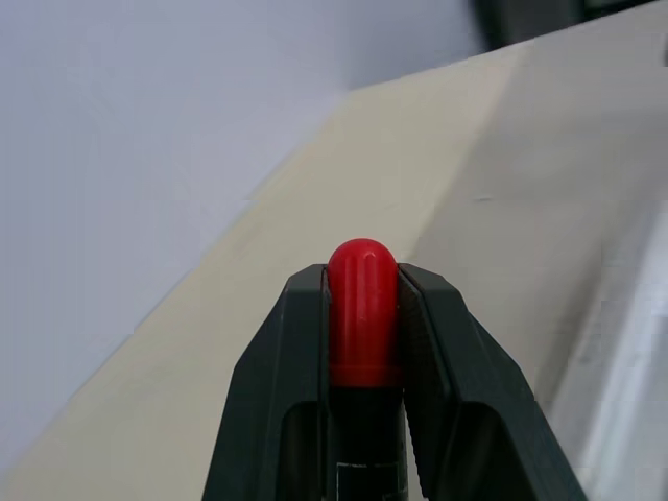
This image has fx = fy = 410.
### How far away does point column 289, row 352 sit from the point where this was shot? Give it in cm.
Close to 6.4 cm.

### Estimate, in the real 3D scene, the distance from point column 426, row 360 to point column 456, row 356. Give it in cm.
Estimated: 0.6 cm.

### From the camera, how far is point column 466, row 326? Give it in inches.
Around 2.7 in.

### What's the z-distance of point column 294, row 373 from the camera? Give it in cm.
I'd say 6.2 cm.

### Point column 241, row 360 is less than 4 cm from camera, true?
Nope

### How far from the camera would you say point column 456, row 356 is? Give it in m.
I'd say 0.063 m.

